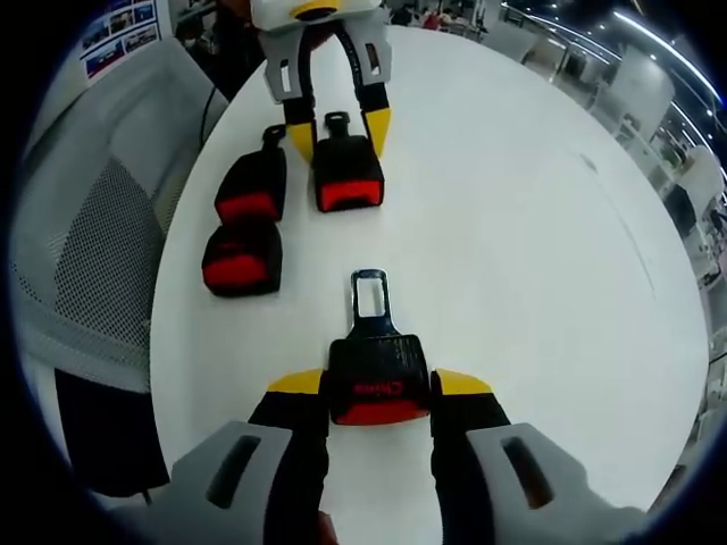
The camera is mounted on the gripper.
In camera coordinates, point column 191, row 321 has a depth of 13.8cm.
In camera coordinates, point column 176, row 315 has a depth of 13.9cm.
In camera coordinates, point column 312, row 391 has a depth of 8.7cm.
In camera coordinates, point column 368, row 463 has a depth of 10.7cm.
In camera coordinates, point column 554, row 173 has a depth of 25.2cm.
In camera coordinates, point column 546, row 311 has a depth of 16.0cm.
